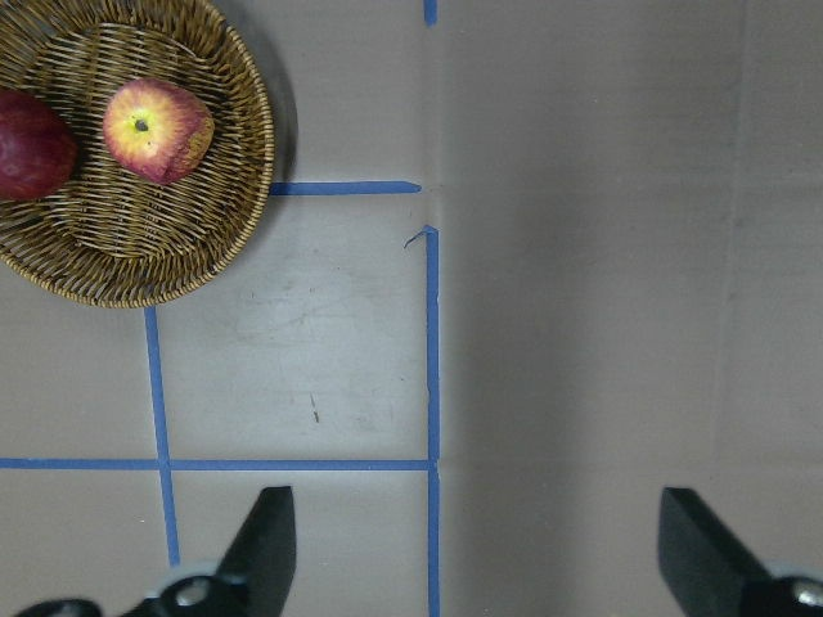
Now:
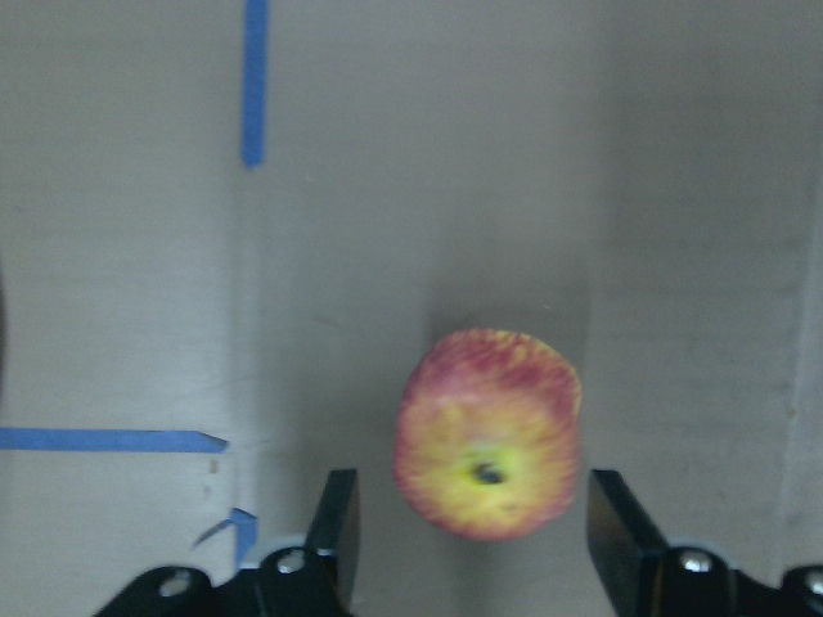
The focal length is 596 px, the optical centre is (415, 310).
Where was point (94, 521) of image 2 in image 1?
[349, 233]
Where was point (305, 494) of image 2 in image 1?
[461, 215]
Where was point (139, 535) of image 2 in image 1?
[373, 240]
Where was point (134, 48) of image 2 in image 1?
out of view
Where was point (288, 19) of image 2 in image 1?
out of view
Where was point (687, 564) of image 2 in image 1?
on the gripper
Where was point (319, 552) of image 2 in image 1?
on the gripper
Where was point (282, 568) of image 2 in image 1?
on the gripper
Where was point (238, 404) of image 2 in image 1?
[426, 166]
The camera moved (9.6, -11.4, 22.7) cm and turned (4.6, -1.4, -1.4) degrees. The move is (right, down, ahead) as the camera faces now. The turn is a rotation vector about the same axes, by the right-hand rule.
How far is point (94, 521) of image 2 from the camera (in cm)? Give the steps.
Same point in image 1: (349, 233)
Lens distortion: small
With the camera's turn undone = (349, 233) rotated by (-4.6, 1.4, 1.4) degrees = (365, 280)
Disparity in x = 365 - 94 = 271 px
Pixels from centre = 365 - 415 = -50 px
Depth = (focal length · move right - pixels from centre · move ahead) / disparity = (596 · 9.6 - (-50) · 22.7) / 271 = (5721.6 - (-1135)) / 271 = 6856.6 / 271 = 25.3 cm
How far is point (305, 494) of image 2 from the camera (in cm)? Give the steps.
Same point in image 1: (461, 215)
Lens distortion: small
With the camera's turn undone = (461, 215) rotated by (-4.6, 1.4, 1.4) degrees = (477, 265)
Disparity in y = 265 - 494 = -229 px
Pixels from centre = 265 - 310 = -45 px
Depth = (focal length · move down - pixels from centre · move ahead) / disparity = (596 · (-11.4) - (-45) · 22.7) / (-229) = (-6794.4 - (-1021.5)) / (-229) = -5772.9 / (-229) = 25.2 cm
